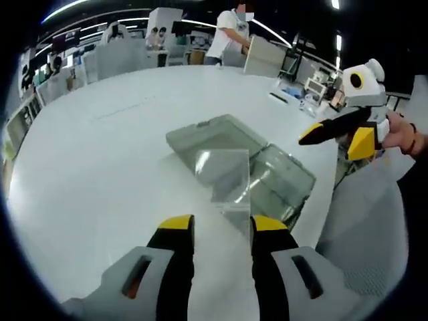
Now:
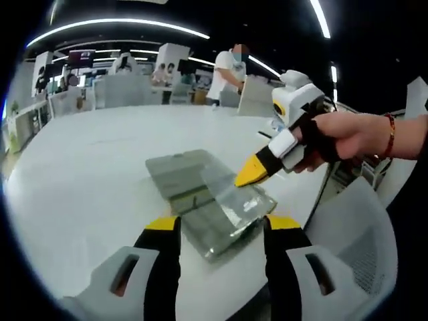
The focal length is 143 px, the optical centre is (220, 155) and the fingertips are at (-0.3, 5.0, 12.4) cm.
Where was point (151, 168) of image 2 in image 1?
[174, 142]
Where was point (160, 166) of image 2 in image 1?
[185, 139]
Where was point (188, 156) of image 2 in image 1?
[214, 123]
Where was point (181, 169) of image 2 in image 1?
[210, 138]
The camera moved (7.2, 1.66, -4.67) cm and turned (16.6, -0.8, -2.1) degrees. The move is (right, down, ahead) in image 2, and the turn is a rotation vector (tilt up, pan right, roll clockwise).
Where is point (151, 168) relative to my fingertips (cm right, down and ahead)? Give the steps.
Same point in image 1: (174, 142)
Lens distortion: too large to triangulate
Depth by eye ≈ 26.9 cm
Right of the camera ≈ -14.2 cm
Down from the camera ≈ 2.8 cm
From the fingertips = (right, down, depth) − fingertips = (-14.2, 2.8, 26.9) − (-0.3, 5.0, 12.4) = (-13.9, -2.2, 14.5) cm
If I closed now, would that point be between the fingertips? no
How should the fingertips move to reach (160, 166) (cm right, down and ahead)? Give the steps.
Same point in image 1: (185, 139)
Lens distortion: too large to triangulate
Depth by eye ≈ 28.9 cm
Right of the camera ≈ -12.9 cm
Down from the camera ≈ 2.5 cm
From the fingertips = (right, down, depth) − fingertips = (-12.9, 2.5, 28.9) − (-0.3, 5.0, 12.4) = (-12.6, -2.5, 16.5) cm
If I closed now, would that point be between the fingertips? no
